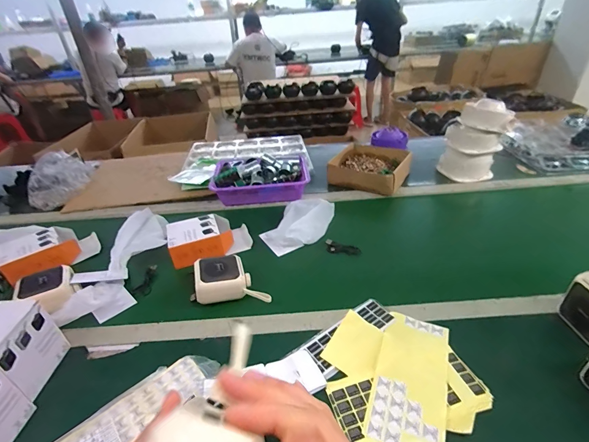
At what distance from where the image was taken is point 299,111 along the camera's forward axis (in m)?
2.493

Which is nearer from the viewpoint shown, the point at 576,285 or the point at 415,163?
the point at 576,285

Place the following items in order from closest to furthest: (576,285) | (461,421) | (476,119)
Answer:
(461,421) < (576,285) < (476,119)

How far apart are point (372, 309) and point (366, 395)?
0.153 metres

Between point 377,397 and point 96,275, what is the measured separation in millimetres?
589

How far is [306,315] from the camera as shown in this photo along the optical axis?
0.565 m

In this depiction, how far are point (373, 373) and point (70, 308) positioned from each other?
0.520 meters

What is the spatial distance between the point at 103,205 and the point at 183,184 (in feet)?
0.814

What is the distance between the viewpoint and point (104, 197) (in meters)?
1.056

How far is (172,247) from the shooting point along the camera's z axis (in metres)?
0.677

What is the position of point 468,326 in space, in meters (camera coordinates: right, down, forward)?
(0.284, 0.173, 0.522)

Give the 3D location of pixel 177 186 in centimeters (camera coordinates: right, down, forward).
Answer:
(-37.2, -11.0, 100.9)

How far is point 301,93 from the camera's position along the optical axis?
2462 millimetres

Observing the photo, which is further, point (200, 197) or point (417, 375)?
point (200, 197)

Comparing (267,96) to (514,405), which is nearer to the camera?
(514,405)

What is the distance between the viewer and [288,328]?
0.545 meters

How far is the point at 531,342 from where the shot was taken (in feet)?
1.593

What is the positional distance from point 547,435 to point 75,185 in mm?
1283

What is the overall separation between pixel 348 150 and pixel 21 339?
902 mm

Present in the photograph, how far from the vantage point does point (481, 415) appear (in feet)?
1.340

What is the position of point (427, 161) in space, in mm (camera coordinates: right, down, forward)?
(467, -210, 1124)

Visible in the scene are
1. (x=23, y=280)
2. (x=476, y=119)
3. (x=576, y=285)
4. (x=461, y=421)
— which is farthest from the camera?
(x=476, y=119)

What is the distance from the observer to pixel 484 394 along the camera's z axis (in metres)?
0.429
